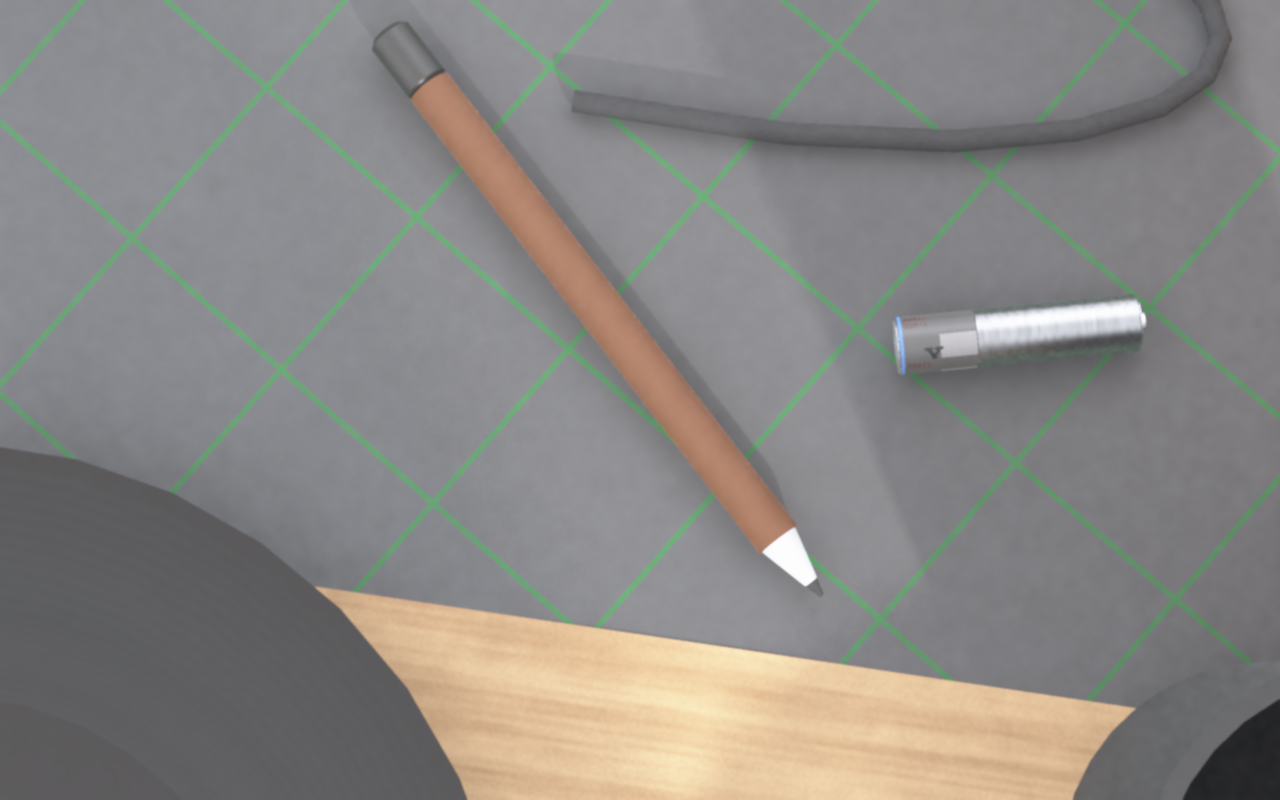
the pen seen at (594, 300) distance from viewpoint = 49.6 centimeters.
measured distance the pen seen at (594, 300) to pixel (609, 337) = 0.7 centimeters.
pixel (358, 772) z-depth = 48.3 centimeters.
depth to pixel (367, 733) = 48.3 centimeters.
